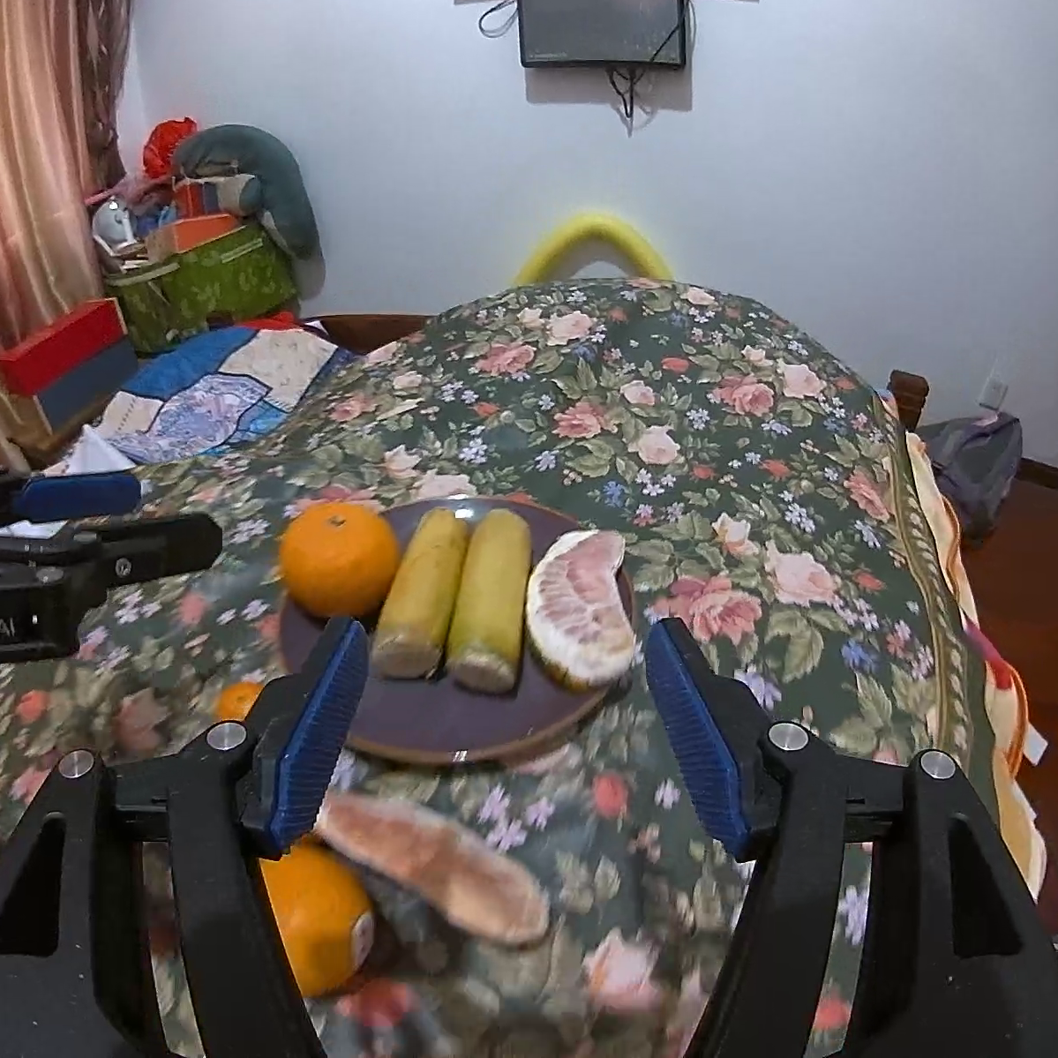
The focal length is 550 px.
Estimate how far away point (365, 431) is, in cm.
44.1
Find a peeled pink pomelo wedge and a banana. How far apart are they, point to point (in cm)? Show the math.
Peeled pink pomelo wedge: pixel (580, 629), depth ≈ 25.2 cm
Banana: pixel (413, 621), depth ≈ 25.3 cm
Difference in the image plane ≈ 7.9 cm
Depth difference = 25.3 - 25.2 = 0.1 cm
Straight-line distance = sqrt(difference in the image plane^2 + depth difference^2) = sqrt(7.9^2 + 0.1^2) = 7.9 cm
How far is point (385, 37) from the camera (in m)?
1.079
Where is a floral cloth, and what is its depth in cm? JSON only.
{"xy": [678, 418], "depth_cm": 46.1}
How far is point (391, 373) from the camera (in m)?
0.622
